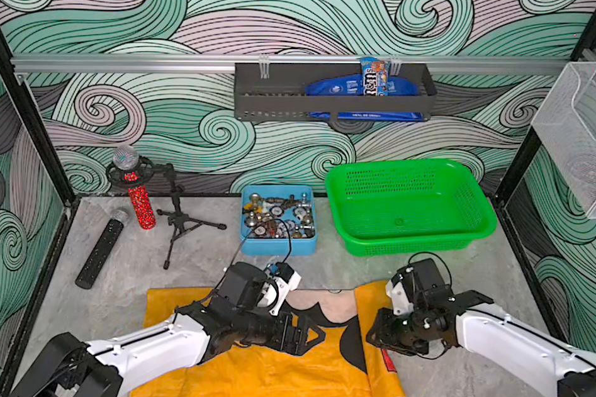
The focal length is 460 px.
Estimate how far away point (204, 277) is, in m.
1.07
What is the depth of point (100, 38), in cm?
95.8
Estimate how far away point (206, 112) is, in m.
1.09
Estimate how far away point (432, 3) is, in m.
0.90
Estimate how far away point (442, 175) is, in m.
1.20
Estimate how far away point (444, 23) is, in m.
0.93
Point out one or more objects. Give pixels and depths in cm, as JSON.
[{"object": "blue tray of small parts", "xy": [276, 220], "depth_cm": 117.4}, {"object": "black remote control", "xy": [111, 233], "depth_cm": 110.8}, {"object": "green plastic basket", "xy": [382, 207], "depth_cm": 120.2}, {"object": "black mini tripod", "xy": [177, 218], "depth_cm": 108.8}, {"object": "blue package on shelf", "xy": [375, 78], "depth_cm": 91.4}]
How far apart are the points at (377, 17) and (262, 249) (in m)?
0.57
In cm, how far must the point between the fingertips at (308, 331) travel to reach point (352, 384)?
15.1
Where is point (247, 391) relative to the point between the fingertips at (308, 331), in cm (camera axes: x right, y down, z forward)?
-11.4, 12.3, 3.2
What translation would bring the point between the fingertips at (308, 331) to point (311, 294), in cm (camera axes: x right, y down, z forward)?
2.5, -4.6, 17.3
